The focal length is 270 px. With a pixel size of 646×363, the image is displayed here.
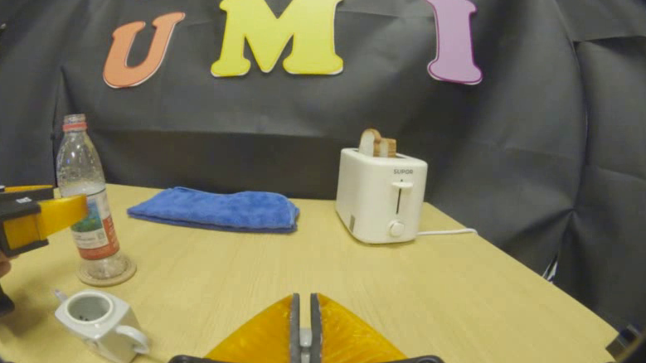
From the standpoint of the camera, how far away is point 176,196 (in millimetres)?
591

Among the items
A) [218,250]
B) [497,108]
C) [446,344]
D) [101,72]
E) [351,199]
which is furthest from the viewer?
[101,72]

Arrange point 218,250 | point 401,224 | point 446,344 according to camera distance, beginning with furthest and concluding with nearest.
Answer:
point 401,224, point 218,250, point 446,344

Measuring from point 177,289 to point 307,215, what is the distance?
14.39 inches

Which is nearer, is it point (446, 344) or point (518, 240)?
point (446, 344)

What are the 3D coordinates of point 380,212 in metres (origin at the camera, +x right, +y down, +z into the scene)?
(0.095, 0.056, 0.441)

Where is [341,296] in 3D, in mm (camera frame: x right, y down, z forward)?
(24, 155, 302)

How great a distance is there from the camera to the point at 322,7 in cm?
59.2

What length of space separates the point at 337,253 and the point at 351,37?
1.871 feet

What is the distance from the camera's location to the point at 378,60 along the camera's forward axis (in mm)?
600

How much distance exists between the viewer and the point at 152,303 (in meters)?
0.235

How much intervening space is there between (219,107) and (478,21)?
0.756 m

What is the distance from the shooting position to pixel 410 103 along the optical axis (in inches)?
24.31

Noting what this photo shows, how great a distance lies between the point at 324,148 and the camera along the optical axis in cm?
67.6

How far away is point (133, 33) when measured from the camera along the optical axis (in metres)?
0.658

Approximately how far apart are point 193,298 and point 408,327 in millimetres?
243

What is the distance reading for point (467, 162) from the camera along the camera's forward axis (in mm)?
636

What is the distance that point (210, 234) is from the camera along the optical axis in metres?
0.455

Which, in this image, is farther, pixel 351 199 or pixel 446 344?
pixel 351 199

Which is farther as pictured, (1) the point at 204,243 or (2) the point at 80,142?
(1) the point at 204,243

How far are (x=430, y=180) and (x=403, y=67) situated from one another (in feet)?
1.076

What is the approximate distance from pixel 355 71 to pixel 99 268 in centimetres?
67.4

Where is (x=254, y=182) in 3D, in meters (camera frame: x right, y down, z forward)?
(-0.185, 0.002, 0.725)
